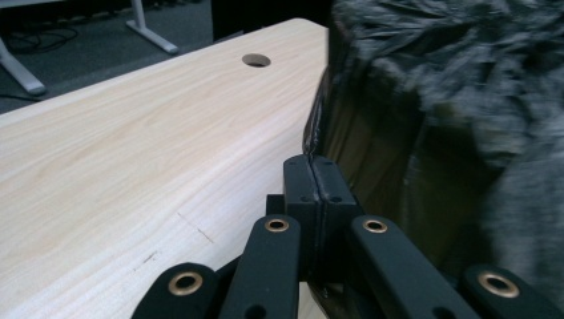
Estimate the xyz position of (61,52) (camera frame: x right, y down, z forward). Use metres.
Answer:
(-1.204, -0.587, 1.571)

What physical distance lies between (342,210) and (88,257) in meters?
0.232

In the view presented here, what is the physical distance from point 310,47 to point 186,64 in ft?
0.807

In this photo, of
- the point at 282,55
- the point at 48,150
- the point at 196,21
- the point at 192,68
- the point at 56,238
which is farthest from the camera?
the point at 196,21

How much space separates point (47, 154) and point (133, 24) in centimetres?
193.5

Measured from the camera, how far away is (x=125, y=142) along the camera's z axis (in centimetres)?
31.6

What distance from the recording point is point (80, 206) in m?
0.254

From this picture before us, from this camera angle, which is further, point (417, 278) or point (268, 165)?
point (268, 165)

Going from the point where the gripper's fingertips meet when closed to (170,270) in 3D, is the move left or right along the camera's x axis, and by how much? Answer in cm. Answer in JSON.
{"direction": "left", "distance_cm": 3.3}

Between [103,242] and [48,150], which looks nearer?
[103,242]

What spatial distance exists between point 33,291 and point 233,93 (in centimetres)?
30.2

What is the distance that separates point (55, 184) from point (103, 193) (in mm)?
46

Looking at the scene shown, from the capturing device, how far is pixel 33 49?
155.4 cm

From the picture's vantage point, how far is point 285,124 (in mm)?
381

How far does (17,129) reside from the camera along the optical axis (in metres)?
0.308

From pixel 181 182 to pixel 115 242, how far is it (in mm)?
79

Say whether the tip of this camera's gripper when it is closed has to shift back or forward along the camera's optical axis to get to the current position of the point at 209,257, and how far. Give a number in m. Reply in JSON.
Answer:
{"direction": "forward", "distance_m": 0.127}

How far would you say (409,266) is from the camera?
0.057 meters

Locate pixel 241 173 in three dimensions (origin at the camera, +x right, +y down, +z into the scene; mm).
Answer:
(-42, 16, 309)

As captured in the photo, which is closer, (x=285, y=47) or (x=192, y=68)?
(x=192, y=68)

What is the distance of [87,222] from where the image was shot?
0.245 m

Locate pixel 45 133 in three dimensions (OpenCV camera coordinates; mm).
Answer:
(-254, -27, 309)

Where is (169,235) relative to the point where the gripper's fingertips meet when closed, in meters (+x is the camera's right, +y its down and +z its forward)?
(-0.106, 0.060, 0.135)

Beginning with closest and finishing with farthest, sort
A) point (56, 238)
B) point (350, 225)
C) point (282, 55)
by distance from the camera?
point (350, 225), point (56, 238), point (282, 55)

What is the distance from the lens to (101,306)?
0.667 ft

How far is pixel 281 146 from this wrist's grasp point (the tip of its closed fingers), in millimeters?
237

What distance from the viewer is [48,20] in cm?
177.4
